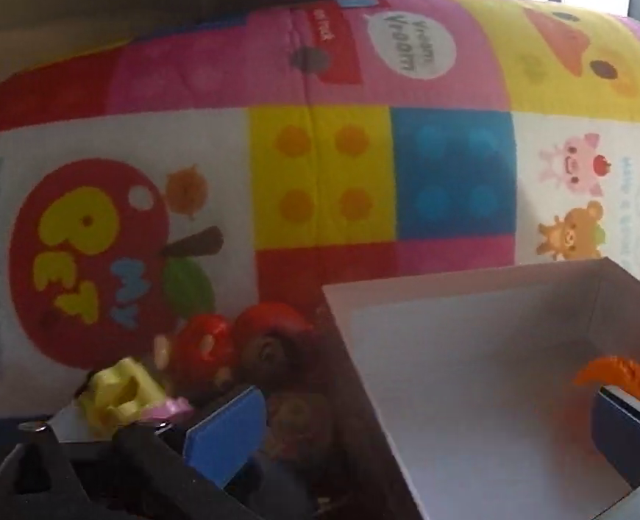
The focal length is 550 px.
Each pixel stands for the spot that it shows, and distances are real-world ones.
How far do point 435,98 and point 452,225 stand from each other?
9.7cm

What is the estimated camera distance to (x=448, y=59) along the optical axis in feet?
1.337

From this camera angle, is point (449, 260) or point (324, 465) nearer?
point (324, 465)

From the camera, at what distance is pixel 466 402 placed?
1.022ft

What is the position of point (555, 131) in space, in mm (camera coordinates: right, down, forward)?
(190, -107, 411)

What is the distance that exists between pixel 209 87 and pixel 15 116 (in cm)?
14.8

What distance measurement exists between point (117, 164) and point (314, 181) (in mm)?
134

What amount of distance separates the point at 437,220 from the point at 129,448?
33.0cm

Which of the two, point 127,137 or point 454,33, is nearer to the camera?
point 127,137

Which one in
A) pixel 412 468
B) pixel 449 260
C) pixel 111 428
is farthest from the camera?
pixel 449 260

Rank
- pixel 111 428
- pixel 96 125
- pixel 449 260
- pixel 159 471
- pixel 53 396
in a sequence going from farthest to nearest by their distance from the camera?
pixel 449 260
pixel 96 125
pixel 53 396
pixel 111 428
pixel 159 471

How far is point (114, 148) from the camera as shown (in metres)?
0.346

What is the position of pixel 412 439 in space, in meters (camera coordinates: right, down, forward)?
(0.048, 0.098, 0.286)

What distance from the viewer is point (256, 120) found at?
366 mm

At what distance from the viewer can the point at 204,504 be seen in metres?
0.076

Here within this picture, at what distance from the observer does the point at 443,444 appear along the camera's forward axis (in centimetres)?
28.1

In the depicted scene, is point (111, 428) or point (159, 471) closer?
point (159, 471)

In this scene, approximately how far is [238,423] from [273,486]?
0.065 metres

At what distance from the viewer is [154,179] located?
0.348 meters

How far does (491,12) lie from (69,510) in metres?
0.510

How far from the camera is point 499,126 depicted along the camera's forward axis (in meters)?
0.400

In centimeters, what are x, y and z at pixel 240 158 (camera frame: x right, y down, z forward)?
(-5.4, -6.7, 36.0)

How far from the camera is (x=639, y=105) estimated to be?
0.435 meters
